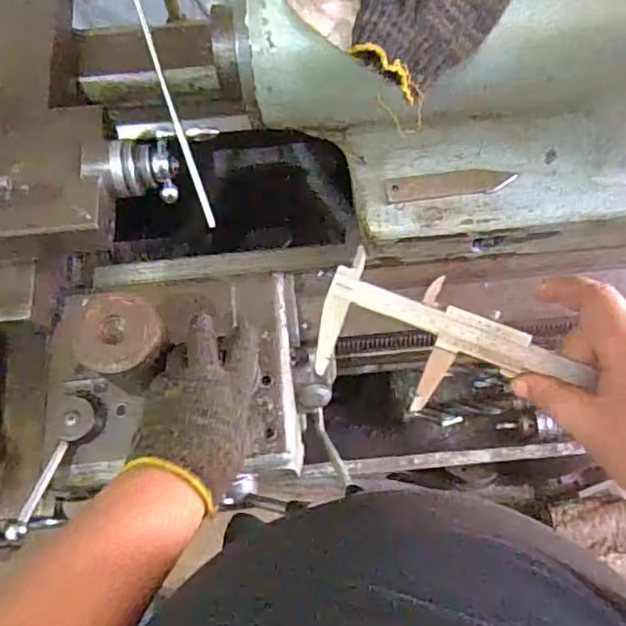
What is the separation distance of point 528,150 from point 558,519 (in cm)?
86.3

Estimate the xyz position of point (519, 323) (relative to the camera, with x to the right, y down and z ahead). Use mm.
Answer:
(223, 12, 633)

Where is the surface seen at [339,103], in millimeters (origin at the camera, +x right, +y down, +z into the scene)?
(23, -183, 512)

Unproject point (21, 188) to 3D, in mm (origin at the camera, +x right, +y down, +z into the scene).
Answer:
(-277, -118, 556)

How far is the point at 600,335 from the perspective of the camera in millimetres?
317

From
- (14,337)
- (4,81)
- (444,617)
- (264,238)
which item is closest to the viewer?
(444,617)

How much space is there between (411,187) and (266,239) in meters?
0.297

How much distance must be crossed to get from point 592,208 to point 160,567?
52.8 centimetres

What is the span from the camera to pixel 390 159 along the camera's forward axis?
62.2cm

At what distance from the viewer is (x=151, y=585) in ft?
1.262

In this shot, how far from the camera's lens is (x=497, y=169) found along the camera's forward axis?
61.4 centimetres

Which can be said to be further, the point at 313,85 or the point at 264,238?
the point at 264,238

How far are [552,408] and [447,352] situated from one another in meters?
0.069

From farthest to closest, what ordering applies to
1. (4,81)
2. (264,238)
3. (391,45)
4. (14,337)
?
(264,238) → (4,81) → (14,337) → (391,45)

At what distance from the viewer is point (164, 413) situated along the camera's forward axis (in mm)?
483

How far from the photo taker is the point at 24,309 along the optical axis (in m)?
0.593

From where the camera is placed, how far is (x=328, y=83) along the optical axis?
0.488 m

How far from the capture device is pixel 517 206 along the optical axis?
2.000 feet

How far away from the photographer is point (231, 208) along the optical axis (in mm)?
837

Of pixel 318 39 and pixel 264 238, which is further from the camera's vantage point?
pixel 264 238

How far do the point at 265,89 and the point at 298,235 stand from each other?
1.227 feet

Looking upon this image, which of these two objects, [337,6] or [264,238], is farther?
[264,238]

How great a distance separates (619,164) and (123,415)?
56.4 cm
